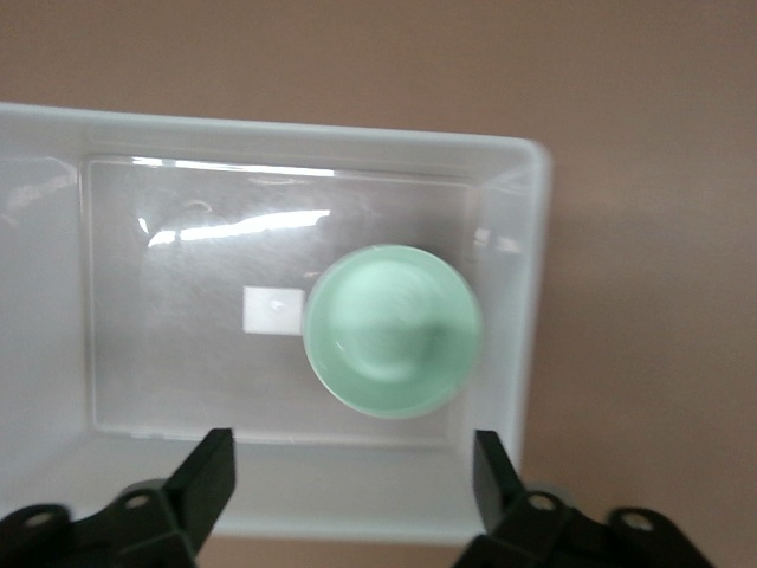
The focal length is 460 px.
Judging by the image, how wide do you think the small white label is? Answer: ~4.6 cm
